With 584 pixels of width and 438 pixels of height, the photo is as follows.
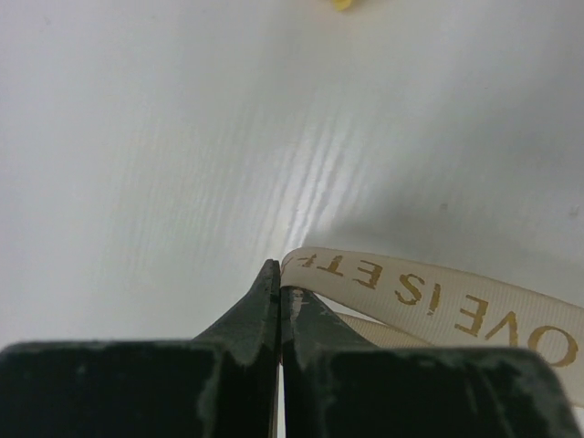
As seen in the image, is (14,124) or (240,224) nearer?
(240,224)

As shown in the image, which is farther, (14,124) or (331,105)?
(14,124)

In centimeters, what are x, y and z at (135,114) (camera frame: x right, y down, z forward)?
(-7.4, -4.9, 18.4)

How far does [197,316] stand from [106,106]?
110mm

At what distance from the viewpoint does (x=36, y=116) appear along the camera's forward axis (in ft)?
0.66

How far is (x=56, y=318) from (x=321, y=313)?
19.0 centimetres

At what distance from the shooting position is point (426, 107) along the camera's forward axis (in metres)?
0.15

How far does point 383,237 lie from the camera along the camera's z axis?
0.16m

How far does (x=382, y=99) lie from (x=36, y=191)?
0.18 meters

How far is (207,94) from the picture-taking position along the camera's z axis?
0.565 feet

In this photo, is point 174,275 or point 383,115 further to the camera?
point 174,275

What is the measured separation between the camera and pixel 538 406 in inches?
1.19

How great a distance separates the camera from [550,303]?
13.6 cm

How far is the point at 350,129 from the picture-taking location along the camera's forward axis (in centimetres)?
15.7

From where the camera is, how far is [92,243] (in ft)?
0.66

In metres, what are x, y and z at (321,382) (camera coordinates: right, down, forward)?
(0.002, 0.014, 0.033)

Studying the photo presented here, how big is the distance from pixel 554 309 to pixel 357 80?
10.8 cm

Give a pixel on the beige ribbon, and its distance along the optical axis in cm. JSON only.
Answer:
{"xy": [459, 315], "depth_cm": 13.2}
